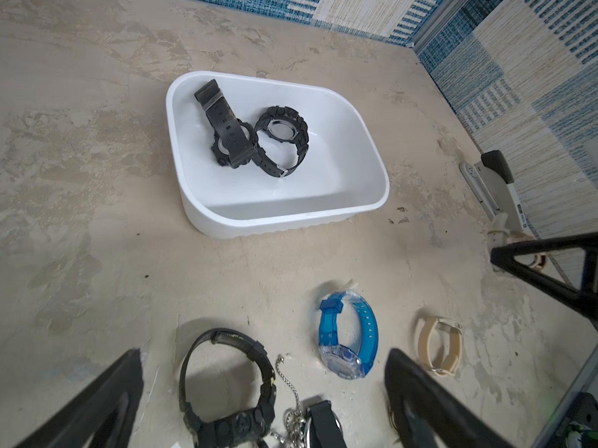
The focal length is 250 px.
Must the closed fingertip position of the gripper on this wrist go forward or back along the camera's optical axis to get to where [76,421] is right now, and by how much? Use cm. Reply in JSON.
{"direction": "back", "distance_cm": 4.2}

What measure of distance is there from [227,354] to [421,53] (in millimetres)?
825

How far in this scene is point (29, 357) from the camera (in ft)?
0.50

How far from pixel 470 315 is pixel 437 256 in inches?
3.30

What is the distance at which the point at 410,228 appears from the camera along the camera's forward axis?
40.4 cm

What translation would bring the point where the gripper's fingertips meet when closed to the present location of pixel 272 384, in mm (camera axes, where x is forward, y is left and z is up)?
(98, 9, -67)

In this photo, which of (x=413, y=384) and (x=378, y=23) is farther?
(x=378, y=23)

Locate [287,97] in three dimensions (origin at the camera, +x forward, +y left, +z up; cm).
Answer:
(30.5, 1.6, 14.6)

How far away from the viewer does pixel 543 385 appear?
407 millimetres

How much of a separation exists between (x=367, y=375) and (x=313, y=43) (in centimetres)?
52.5

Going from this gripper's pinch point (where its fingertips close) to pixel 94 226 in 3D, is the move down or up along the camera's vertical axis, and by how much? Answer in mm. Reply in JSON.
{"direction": "up", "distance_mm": 46}

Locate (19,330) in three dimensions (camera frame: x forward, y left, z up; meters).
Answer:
(0.154, 0.199, -0.072)

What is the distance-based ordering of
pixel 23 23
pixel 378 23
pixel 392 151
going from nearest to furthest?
pixel 23 23 → pixel 392 151 → pixel 378 23

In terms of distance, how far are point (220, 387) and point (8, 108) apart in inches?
12.13

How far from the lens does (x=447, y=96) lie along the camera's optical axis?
0.70m

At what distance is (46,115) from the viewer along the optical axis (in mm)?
209

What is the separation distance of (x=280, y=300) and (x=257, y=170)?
14.5cm

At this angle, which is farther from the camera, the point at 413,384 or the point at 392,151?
the point at 392,151

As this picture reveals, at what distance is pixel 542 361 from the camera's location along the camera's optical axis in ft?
1.41

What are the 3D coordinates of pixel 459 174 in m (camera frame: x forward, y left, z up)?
(0.543, -0.311, 0.093)

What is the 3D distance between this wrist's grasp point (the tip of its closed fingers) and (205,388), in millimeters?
146

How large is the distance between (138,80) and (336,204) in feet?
0.94

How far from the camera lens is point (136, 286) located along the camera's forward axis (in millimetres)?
200

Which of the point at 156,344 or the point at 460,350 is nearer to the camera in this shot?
the point at 156,344

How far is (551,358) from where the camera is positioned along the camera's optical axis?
44.2 centimetres

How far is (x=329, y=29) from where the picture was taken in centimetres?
54.7

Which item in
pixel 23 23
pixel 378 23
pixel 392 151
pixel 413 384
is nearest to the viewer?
pixel 413 384
